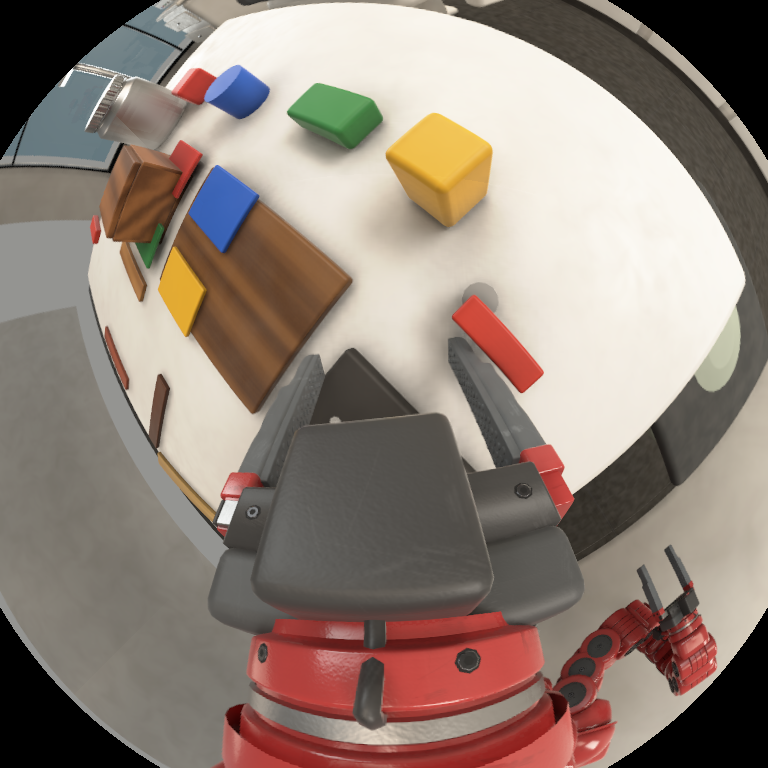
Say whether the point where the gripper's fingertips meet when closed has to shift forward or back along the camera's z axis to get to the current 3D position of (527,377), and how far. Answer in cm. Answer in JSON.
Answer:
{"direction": "back", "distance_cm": 4.1}

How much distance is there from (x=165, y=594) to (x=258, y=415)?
11.549 feet

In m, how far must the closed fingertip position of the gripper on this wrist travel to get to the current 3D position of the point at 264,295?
0.11

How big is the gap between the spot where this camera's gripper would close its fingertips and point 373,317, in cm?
3.2

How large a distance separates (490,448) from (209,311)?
9.93 inches

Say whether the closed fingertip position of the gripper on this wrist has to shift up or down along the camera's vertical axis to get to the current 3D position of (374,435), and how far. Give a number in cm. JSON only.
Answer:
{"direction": "down", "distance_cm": 2.6}

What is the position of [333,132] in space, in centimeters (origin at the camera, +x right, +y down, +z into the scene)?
(-3.4, -17.1, 12.3)

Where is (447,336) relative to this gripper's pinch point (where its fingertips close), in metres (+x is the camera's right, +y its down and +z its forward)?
(0.041, -0.014, 0.000)

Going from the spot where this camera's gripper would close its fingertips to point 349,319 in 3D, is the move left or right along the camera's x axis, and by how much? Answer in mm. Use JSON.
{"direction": "left", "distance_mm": 25}

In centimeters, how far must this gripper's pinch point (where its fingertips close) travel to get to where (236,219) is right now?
17.2

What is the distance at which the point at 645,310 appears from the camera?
118mm

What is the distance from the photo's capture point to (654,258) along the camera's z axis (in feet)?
0.34

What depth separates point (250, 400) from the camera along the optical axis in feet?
0.71

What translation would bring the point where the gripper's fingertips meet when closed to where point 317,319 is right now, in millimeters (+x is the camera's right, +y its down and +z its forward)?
(-47, -28, 12)

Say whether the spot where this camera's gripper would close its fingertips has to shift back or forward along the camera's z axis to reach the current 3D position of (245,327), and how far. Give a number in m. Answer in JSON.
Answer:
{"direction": "forward", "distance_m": 0.032}

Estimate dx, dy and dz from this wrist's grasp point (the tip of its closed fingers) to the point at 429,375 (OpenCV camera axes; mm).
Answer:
(30, 11, 11)

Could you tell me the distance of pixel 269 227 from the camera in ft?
0.56

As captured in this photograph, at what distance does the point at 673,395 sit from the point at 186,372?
0.48 metres

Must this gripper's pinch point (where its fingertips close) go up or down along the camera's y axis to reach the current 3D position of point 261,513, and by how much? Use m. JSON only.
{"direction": "down", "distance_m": 0.050}

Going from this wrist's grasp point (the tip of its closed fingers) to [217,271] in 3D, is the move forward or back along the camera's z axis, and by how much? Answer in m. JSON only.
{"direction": "forward", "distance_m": 0.027}
